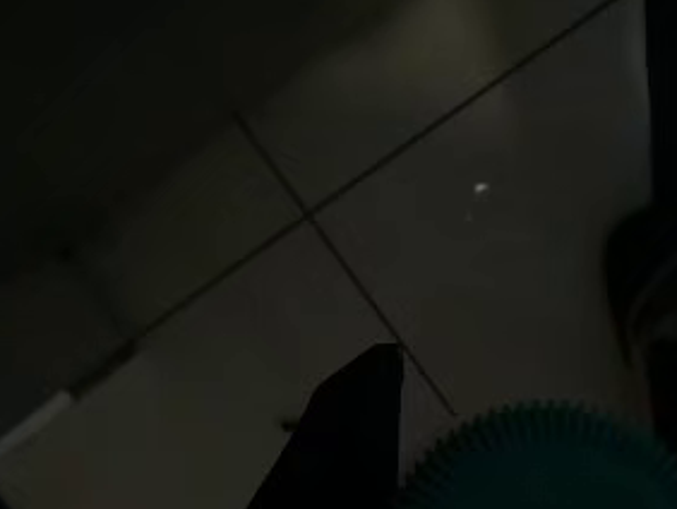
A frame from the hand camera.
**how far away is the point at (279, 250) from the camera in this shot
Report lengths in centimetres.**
65.3

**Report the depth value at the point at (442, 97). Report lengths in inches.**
24.2

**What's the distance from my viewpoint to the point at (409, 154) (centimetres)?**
62.5

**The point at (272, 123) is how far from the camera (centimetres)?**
63.6

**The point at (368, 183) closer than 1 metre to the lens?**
yes

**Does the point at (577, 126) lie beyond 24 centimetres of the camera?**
yes

